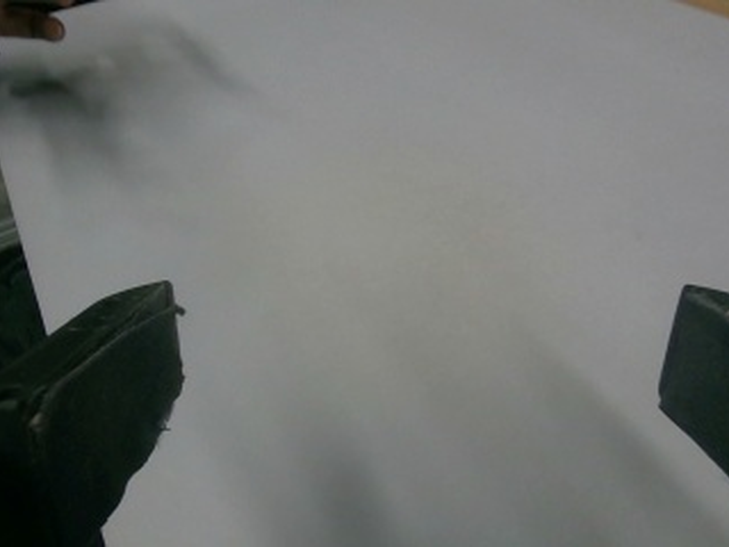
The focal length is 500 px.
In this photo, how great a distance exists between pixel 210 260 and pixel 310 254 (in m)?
0.049

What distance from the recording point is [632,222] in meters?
0.247

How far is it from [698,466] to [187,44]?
422 mm

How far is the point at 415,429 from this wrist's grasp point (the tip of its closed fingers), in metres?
0.089

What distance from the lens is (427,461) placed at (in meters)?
0.177

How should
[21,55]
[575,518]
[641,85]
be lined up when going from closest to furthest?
1. [575,518]
2. [641,85]
3. [21,55]

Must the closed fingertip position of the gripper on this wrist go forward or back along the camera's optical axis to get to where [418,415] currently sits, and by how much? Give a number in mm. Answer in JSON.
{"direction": "forward", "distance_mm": 76}

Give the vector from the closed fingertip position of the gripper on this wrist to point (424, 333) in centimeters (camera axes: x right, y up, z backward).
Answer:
(1.6, -1.9, -9.9)

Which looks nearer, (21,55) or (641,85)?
(641,85)

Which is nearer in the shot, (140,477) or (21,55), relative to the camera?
(140,477)

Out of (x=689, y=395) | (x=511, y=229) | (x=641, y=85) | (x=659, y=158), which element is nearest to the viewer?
(x=689, y=395)

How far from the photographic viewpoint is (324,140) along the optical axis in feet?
0.995

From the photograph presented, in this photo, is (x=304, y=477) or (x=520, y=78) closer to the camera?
(x=304, y=477)

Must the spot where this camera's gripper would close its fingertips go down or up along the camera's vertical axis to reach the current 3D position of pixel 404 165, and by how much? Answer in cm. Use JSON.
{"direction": "up", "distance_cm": 6.9}

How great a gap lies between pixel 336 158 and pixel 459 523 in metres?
0.204

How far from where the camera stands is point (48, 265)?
0.247 m

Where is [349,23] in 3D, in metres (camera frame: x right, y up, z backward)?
(-0.012, 0.205, -0.405)

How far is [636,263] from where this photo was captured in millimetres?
229

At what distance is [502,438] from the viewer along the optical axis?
0.592ft

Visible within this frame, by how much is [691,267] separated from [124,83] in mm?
378

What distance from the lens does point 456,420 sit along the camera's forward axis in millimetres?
186

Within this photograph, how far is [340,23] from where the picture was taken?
40.6 centimetres

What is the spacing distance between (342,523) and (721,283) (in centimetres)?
19.3

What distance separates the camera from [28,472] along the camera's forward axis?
0.051 m

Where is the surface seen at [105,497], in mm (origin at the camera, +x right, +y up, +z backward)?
(-32, -28, -62)

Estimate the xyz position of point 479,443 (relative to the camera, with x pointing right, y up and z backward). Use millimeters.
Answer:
(42, -62, -180)

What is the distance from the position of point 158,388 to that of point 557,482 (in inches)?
5.78
